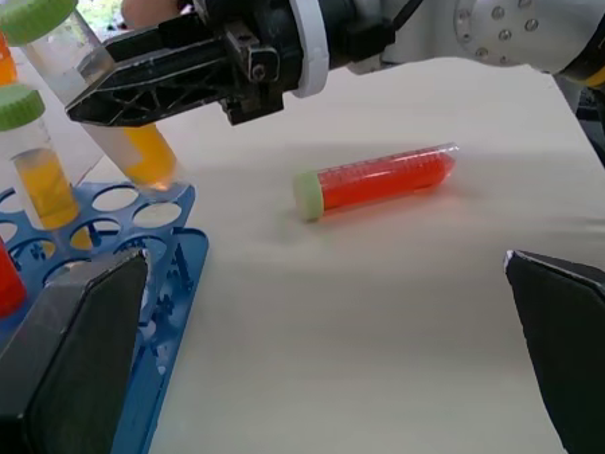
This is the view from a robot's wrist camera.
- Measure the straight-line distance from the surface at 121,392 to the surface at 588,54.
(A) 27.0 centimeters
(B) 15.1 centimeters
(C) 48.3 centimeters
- A
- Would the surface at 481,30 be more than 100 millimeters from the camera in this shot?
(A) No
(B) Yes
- B
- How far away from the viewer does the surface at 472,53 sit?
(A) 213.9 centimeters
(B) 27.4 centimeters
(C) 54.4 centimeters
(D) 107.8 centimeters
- B
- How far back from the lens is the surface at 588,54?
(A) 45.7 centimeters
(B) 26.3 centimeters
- B
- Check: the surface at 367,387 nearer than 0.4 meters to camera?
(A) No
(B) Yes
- B
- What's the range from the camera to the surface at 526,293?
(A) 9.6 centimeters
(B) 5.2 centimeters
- A
